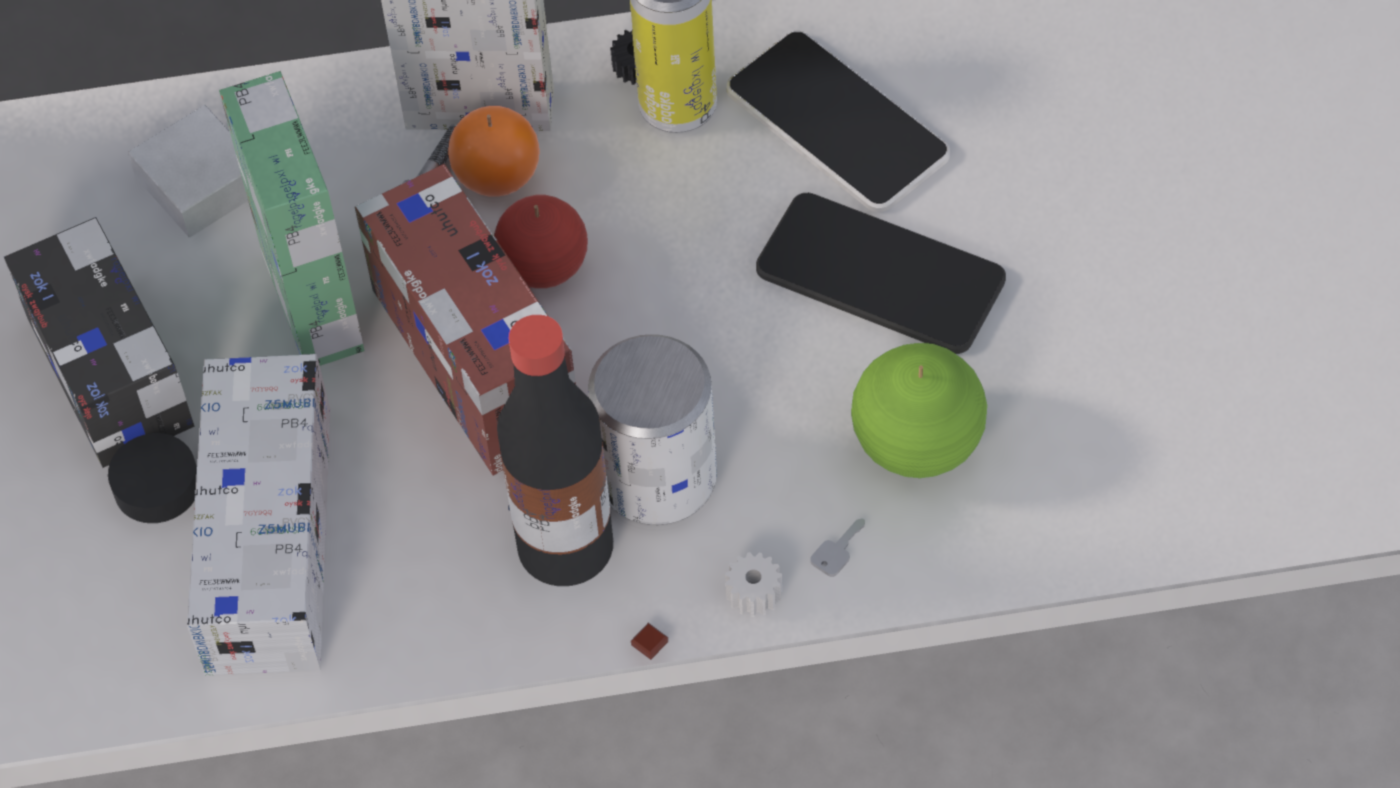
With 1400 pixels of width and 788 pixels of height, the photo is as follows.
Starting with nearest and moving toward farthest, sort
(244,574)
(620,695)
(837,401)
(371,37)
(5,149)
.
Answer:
1. (244,574)
2. (837,401)
3. (5,149)
4. (371,37)
5. (620,695)

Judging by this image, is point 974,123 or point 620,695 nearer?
point 974,123

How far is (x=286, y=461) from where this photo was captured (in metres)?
1.888

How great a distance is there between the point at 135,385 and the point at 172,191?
0.183 m

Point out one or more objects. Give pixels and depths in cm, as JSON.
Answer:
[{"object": "phone", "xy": [838, 121], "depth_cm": 208.5}, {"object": "can", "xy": [655, 428], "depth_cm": 183.8}]

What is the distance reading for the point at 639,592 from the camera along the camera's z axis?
74.98 inches

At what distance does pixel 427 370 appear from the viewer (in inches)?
78.26

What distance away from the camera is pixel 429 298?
191.4cm

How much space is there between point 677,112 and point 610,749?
2.395 ft

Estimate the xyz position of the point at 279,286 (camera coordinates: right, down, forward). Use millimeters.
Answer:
(-267, -68, 1976)

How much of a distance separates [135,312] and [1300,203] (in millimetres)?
758

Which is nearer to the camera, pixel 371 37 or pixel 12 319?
pixel 12 319

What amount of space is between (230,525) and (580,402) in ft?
0.785

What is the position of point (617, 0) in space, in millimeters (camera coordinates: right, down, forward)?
(-66, -314, 2483)

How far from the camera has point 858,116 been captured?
2087 millimetres

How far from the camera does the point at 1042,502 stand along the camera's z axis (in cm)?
192.9

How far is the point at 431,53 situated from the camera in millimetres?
2034

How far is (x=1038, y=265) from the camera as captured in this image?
2.026 meters
